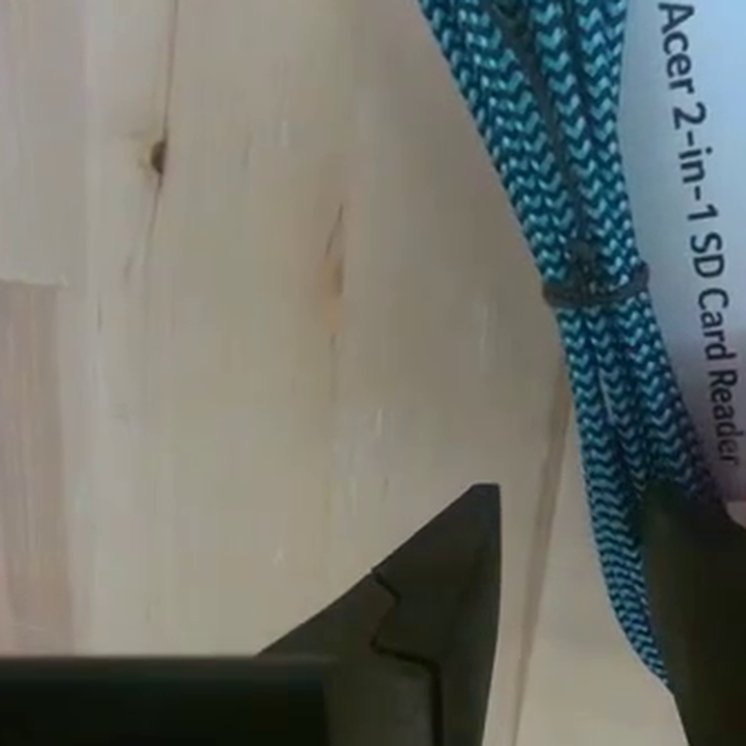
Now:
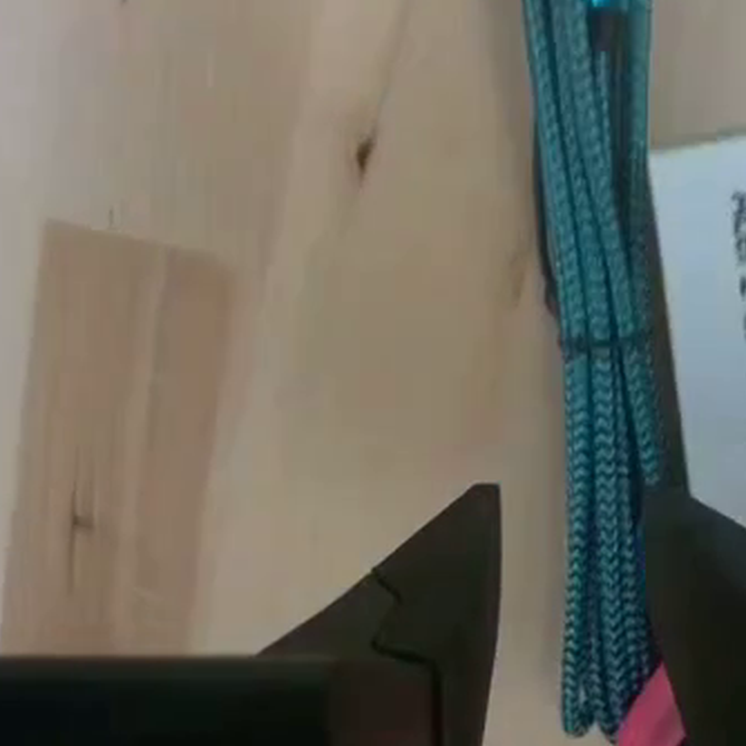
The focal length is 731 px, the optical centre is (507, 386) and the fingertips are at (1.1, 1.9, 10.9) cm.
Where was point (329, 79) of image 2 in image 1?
[109, 84]
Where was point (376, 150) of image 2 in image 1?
[169, 151]
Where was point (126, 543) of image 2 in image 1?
out of view
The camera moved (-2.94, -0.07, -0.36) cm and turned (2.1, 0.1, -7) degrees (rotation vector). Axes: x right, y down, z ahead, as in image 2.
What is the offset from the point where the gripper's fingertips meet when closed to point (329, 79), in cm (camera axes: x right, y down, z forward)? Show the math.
In image 1: (109, 84)
Lens distortion: small
With the camera's turn undone = (109, 84) rotated by (-2.1, -0.1, 7) degrees = (151, 69)
Disparity in x = 151 - 329 = -178 px
Pixels from centre = 151 - 507 = -356 px
Depth = (focal length · move right - pixels from centre · move ahead) / disparity = (731 · (-2.94) - (-356) · (-0.36)) / (-178) = (-2149.14 - 128.16) / (-178) = -2277.3 / (-178) = 12.8 cm
Right of the camera = (x - centre x) · depth / focal length = (329 - 507) · 12.8 / 731 = -3.1 cm
Down from the camera = (y - centre y) · depth / focal length = (79 - 386) · 12.8 / 731 = -5.4 cm
Offset = (right, down, depth) - fingertips = (-3.1, -5.4, 12.8) - (1.1, 1.9, 10.9) = (-4.2, -7.3, 1.9) cm
Between the fingers? no
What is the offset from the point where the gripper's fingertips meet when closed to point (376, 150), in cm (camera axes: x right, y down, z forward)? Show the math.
In image 1: (169, 151)
Lens distortion: small
With the camera's turn undone = (169, 151) rotated by (-2.1, -0.1, 7) degrees = (201, 141)
Disparity in x = 201 - 376 = -175 px
Pixels from centre = 201 - 507 = -306 px
Depth = (focal length · move right - pixels from centre · move ahead) / disparity = (731 · (-2.94) - (-306) · (-0.36)) / (-175) = (-2149.14 - 110.16) / (-175) = -2259.3 / (-175) = 12.9 cm
Right of the camera = (x - centre x) · depth / focal length = (376 - 507) · 12.9 / 731 = -2.3 cm
Down from the camera = (y - centre y) · depth / focal length = (150 - 386) · 12.9 / 731 = -4.2 cm
Offset = (right, down, depth) - fingertips = (-2.3, -4.2, 12.9) - (1.1, 1.9, 10.9) = (-3.4, -6.1, 2.0) cm
Between the fingers? no
